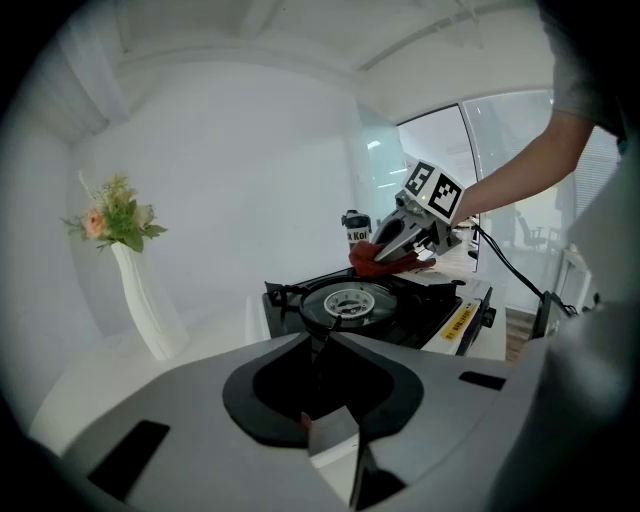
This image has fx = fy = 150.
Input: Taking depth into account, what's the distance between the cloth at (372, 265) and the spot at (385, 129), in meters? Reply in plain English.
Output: approx 2.156 m
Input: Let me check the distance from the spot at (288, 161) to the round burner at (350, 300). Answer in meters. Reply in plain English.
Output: It's about 1.085 m.
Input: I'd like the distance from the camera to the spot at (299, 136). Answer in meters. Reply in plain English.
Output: That's 0.962 m.
